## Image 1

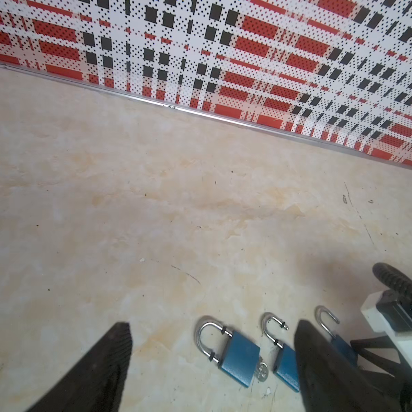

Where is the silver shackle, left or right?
right
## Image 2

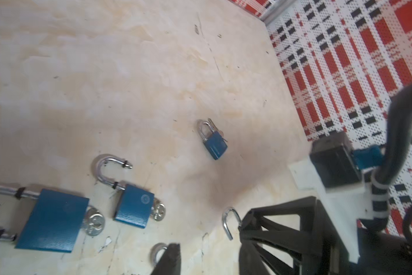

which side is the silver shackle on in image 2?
left
